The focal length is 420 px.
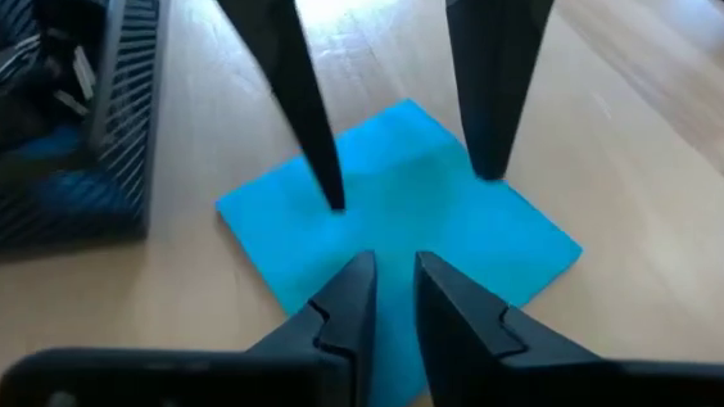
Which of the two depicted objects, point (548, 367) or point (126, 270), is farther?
point (126, 270)

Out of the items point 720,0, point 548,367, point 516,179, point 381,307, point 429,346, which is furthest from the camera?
point 720,0

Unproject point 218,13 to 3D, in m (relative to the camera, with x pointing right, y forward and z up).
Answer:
(-0.062, 0.177, 0.083)

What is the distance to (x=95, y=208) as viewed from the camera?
0.343ft

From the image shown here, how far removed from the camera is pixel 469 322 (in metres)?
0.07

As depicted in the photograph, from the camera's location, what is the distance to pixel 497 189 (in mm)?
125

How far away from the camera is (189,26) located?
0.560 ft

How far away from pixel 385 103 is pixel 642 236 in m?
0.09

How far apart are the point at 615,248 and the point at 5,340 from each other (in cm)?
15.3

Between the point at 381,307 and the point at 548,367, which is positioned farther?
the point at 381,307

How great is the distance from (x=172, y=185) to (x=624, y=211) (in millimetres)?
132

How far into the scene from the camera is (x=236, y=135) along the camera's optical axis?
0.14m

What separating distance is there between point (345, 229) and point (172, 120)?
0.239 feet

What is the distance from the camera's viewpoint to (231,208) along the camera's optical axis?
119mm

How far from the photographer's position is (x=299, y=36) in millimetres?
91

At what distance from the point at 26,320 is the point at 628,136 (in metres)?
0.18

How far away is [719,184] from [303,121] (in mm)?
128

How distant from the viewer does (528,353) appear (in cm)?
5.9

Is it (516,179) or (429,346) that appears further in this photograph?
(516,179)

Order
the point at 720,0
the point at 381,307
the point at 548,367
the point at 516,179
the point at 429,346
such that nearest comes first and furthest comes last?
the point at 548,367 → the point at 429,346 → the point at 381,307 → the point at 516,179 → the point at 720,0

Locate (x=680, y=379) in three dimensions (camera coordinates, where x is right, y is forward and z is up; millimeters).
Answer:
(27, 35, -15)

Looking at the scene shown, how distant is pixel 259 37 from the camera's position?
0.09 meters

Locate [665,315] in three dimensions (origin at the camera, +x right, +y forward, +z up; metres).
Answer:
(0.072, 0.101, -0.027)
